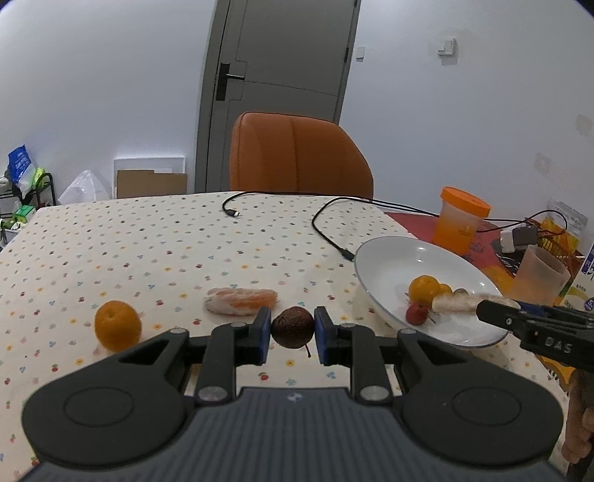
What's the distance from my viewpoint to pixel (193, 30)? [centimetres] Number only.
112.1
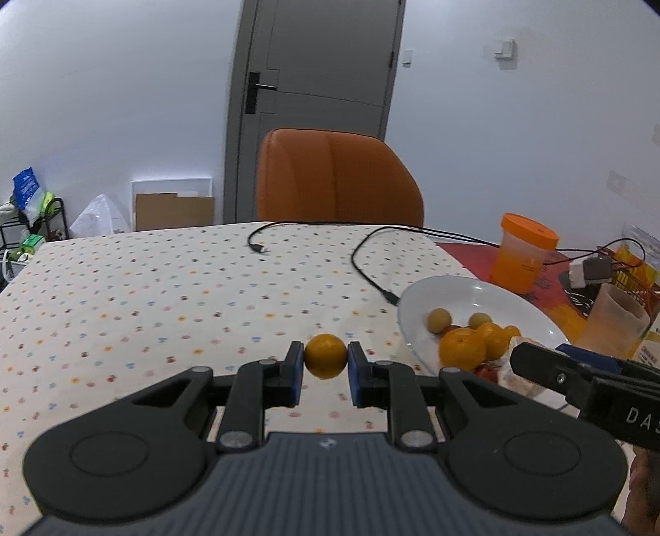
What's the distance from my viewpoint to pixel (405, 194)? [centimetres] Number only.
76.8
